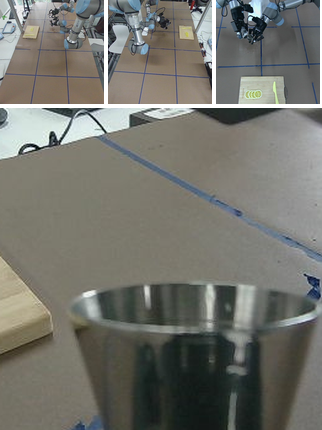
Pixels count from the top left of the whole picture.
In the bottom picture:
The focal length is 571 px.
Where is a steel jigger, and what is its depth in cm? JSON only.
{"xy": [196, 385], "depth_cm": 12.3}
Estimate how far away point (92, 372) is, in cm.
14.0
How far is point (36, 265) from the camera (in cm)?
48.9
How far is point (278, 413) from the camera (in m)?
0.143
